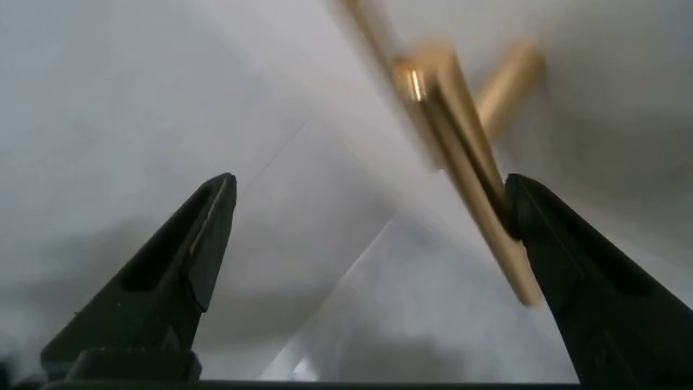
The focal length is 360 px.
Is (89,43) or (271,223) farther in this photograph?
(271,223)

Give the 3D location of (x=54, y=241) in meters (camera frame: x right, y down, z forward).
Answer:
(-0.405, 0.066, 0.492)

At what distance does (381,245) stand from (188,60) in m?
0.59

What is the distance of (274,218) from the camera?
0.68 meters

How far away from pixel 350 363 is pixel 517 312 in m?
0.36

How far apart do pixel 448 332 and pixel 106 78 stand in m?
0.70

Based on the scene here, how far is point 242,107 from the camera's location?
54.5 cm

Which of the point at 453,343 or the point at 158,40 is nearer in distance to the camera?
the point at 158,40

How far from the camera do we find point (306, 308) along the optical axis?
860 millimetres

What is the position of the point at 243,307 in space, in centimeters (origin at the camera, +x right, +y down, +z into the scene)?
(-21.7, 24.0, 74.9)

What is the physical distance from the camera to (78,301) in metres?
0.55

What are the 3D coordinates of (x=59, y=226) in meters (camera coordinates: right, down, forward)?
(-0.394, 0.046, 0.486)

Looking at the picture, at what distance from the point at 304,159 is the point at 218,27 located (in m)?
0.26

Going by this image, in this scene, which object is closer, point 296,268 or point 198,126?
point 198,126

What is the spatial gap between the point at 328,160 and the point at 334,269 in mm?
289

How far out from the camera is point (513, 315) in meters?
0.65

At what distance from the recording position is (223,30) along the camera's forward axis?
0.48 m

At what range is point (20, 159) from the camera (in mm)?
428

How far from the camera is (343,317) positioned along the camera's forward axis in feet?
2.72

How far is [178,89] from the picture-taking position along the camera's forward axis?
484mm

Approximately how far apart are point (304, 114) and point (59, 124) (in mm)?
336
